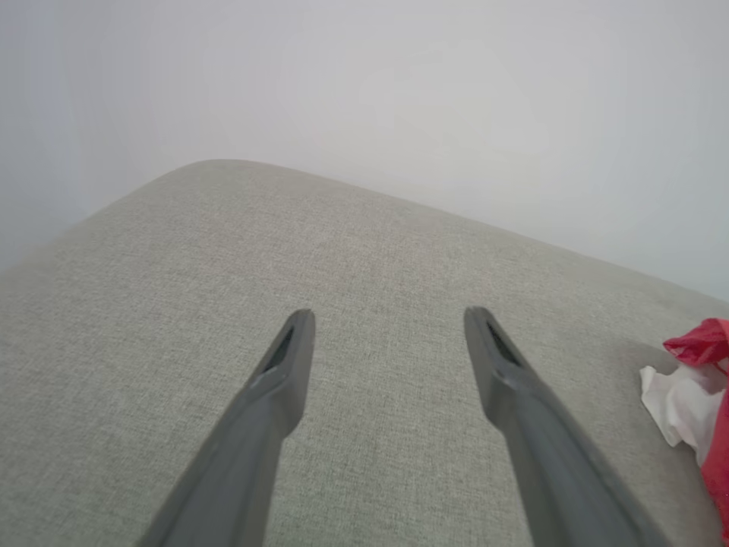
Q1. Depth reading at the pale wall at (440, 92)? [cm] Roughly is fine.
A1. About 57 cm.

Q2. Looking at this photo, what's the depth of the point at (364, 199)? [cm] Roughly is fine.
A2. About 46 cm.

Q3. What's the distance to the point at (15, 216) from the camera position? [cm] Roughly is fine.
A3. About 67 cm.

Q4. From the camera's point of view, which is nearer: the point at (92, 58) or the point at (203, 384)?
A4. The point at (203, 384).

Q5. Distance of the point at (529, 184) from the lens? [cm] Roughly is fine.
A5. About 61 cm.

Q6. The point at (481, 135): how much farther than the point at (351, 215)? [cm] Roughly is fine.
A6. About 18 cm.

